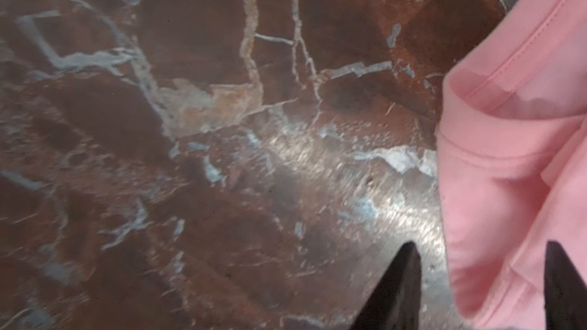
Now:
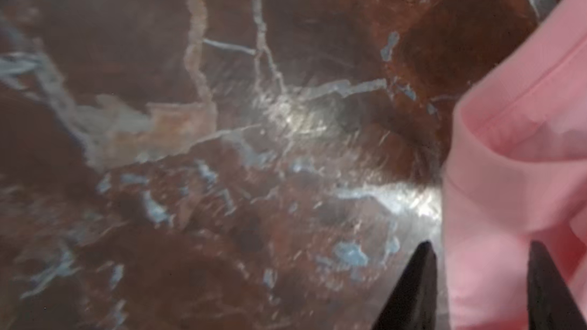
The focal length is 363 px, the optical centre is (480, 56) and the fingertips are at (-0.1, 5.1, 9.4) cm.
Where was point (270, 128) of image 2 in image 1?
[303, 102]
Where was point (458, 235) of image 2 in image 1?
[451, 185]
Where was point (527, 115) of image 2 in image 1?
[501, 86]
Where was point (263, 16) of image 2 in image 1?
[299, 15]
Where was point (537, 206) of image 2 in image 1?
[514, 158]
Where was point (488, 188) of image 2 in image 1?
[473, 142]
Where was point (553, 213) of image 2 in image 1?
[527, 165]
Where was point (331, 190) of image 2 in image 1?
[349, 153]
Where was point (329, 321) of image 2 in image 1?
[347, 269]
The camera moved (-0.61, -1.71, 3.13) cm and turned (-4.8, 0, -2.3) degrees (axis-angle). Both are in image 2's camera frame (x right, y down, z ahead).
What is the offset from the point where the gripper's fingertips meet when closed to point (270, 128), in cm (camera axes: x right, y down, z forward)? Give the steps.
Match in image 1: (303, 102)
Lens distortion: small
With the camera's turn undone = (303, 102) rotated by (4.8, 0, 2.3) degrees = (303, 64)
Disparity in y = 64 - 128 = -64 px
Pixels from centre = 64 - 56 = 8 px
Depth = (focal length × move down - pixels from centre × move ahead) / disparity = (363 × (-1.71) - 8 × 3.13) / (-64) = (-620.73 - 25.04) / (-64) = -645.77 / (-64) = 10.1 cm
Right of the camera = (x - centre x) × depth / focal length = (270 - 480) × 10.1 / 363 = -5.8 cm
Down from the camera = (y - centre y) × depth / focal length = (128 - 56) × 10.1 / 363 = 2.0 cm
Offset = (right, down, depth) - fingertips = (-5.8, 2.0, 10.1) - (-0.1, 5.1, 9.4) = (-5.7, -3.1, 0.7) cm
Would closing now pinch that exact spot? no
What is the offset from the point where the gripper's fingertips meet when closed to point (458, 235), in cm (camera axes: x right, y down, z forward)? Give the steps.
Match in image 1: (451, 185)
Lens distortion: small
With the camera's turn undone = (451, 185) rotated by (4.8, 0, 2.3) degrees = (447, 150)
Disparity in y = 150 - 235 = -85 px
Pixels from centre = 150 - 56 = 94 px
Depth = (focal length × move down - pixels from centre × move ahead) / disparity = (363 × (-1.71) - 94 × 3.13) / (-85) = (-620.73 - 294.22) / (-85) = -914.95 / (-85) = 10.8 cm
Right of the camera ≈ -0.6 cm
Down from the camera ≈ 5.0 cm
Offset = (right, down, depth) - fingertips = (-0.6, 5.0, 10.8) - (-0.1, 5.1, 9.4) = (-0.5, -0.1, 1.4) cm
Would closing now pinch that exact spot? maybe
